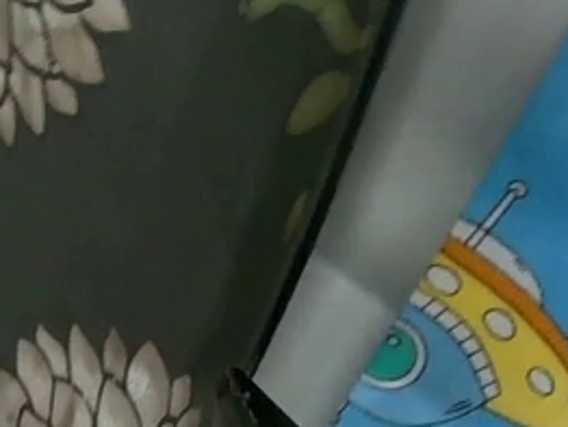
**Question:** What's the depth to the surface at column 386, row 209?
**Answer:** Close to 6.4 inches.

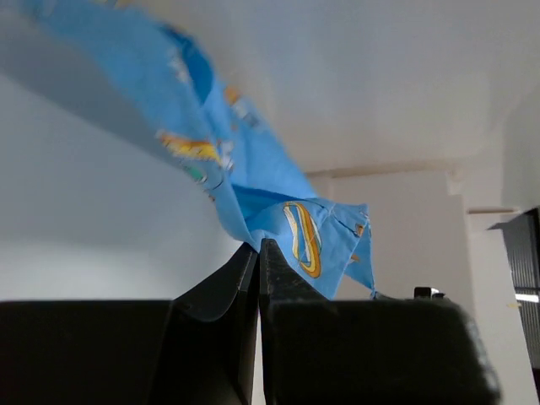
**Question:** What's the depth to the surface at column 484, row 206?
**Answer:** Close to 55.7 inches.

